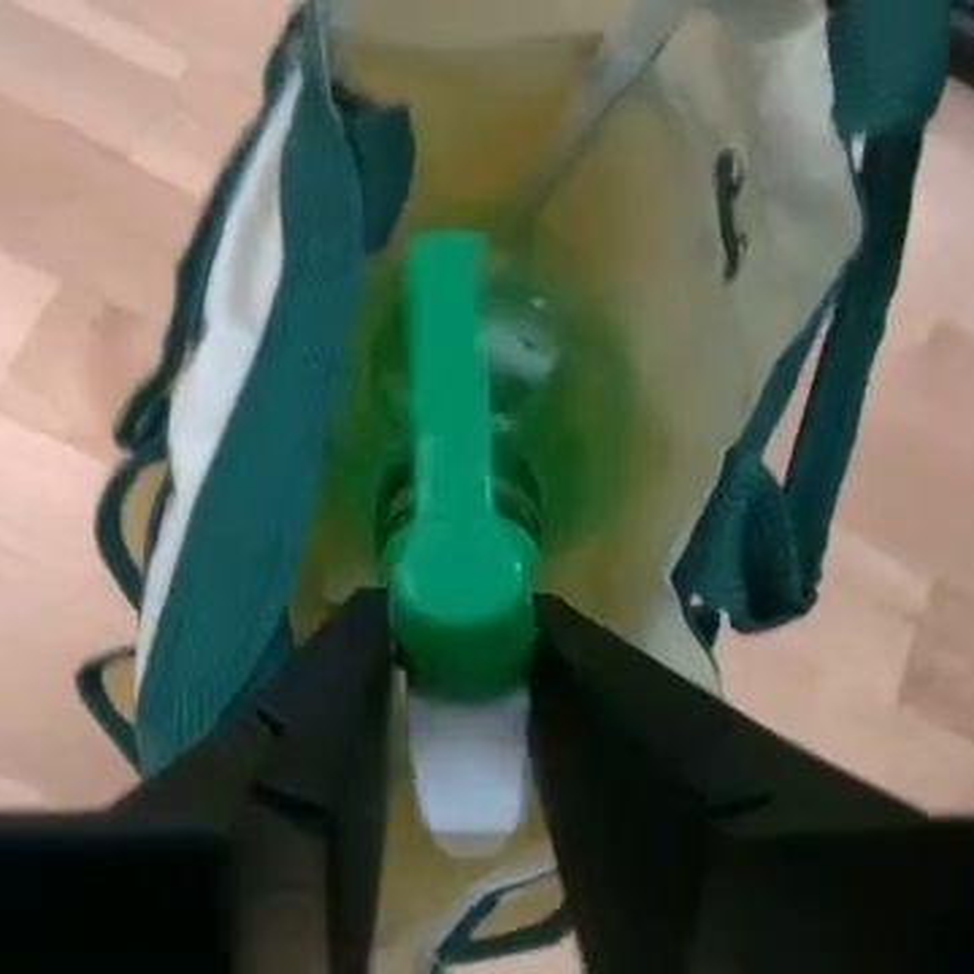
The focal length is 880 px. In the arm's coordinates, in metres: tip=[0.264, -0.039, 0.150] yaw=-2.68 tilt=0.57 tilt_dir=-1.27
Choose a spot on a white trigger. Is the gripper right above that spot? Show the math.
White trigger: pixel (466, 785)
Where the gripper would land: (465, 632)
Error right in the picture ≈ -0.002 m
Error up in the picture ≈ -0.018 m
Picture right, in the arm's axes = (cos(yaw), sin(yaw)) = (cos(-2.68), sin(-2.68)) = (-0.895, -0.445)
Picture up, in the arm's axes = (-sin(yaw), cos(yaw)) = (0.445, -0.895)
Move = error right · picture right + error up · picture up = -0.002 · (-0.895, -0.445) + (-0.018) · (0.445, -0.895) = (-0.006, 0.017) m
Target = tip + move = (0.264, -0.039) + (-0.006, 0.017) = (0.258, -0.022) m
Length of the move = √((-0.006)² + 0.017²) = 0.018 m
Lined up (within 0.02 m)? 0.018 < 0.02, so yes
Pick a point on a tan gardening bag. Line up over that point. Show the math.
Tan gardening bag: pixel (231, 464)
Where the gripper would land: (465, 632)
Error right in the picture ≈ -0.031 m
Error up in the picture ≈ 0.023 m
Picture right, in the arm's axes = (cos(yaw), sin(yaw)) = (cos(-2.68), sin(-2.68)) = (-0.895, -0.445)
Picture up, in the arm's axes = (-sin(yaw), cos(yaw)) = (0.445, -0.895)
Move = error right · picture right + error up · picture up = -0.031 · (-0.895, -0.445) + 0.023 · (0.445, -0.895) = (0.038, -0.007) m
Target = tip + move = (0.264, -0.039) + (0.038, -0.007) = (0.302, -0.046) m
Length of the move = √(0.038² + (-0.007)²) = 0.039 m
Lined up before moving (within 0.02 m)? 0.039 ≥ 0.02, so no
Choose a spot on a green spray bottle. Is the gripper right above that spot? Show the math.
Green spray bottle: pixel (528, 407)
Where the gripper would land: (465, 632)
Error right in the picture ≈ 0.015 m
Error up in the picture ≈ 0.036 m
Picture right, in the arm's axes = (cos(yaw), sin(yaw)) = (cos(-2.68), sin(-2.68)) = (-0.895, -0.445)
Picture up, in the arm's axes = (-sin(yaw), cos(yaw)) = (0.445, -0.895)
Move = error right · picture right + error up · picture up = 0.015 · (-0.895, -0.445) + 0.036 · (0.445, -0.895) = (0.003, -0.039) m
Target = tip + move = (0.264, -0.039) + (0.003, -0.039) = (0.267, -0.078) m
Length of the move = √(0.003² + (-0.039)²) = 0.039 m
Lined up (within 0.02 m)? 0.039 ≥ 0.02, so no
